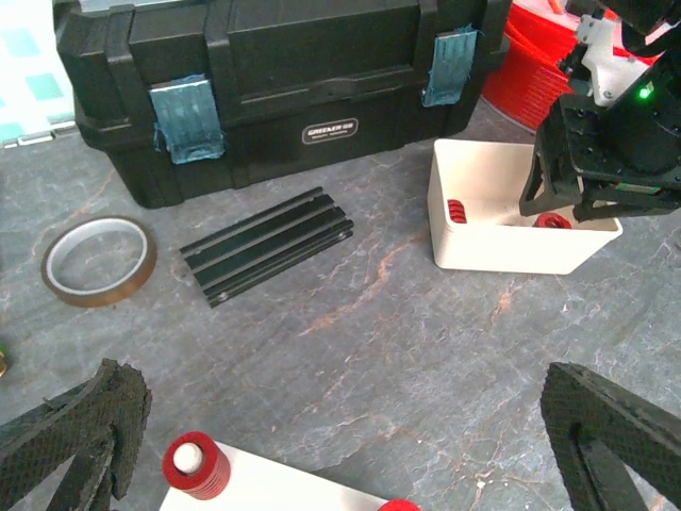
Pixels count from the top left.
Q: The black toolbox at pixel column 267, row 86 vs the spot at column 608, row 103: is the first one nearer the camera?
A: no
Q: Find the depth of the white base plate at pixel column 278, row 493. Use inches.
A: Roughly 10.6in.
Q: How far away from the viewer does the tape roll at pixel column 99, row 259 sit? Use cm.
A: It's roughly 37.9cm from the lens.
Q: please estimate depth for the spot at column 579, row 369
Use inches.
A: Approximately 3.5in.
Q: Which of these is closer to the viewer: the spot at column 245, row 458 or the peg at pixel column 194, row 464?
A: The peg at pixel column 194, row 464, it seems.
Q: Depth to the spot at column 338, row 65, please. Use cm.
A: It's roughly 36.3cm from the lens.
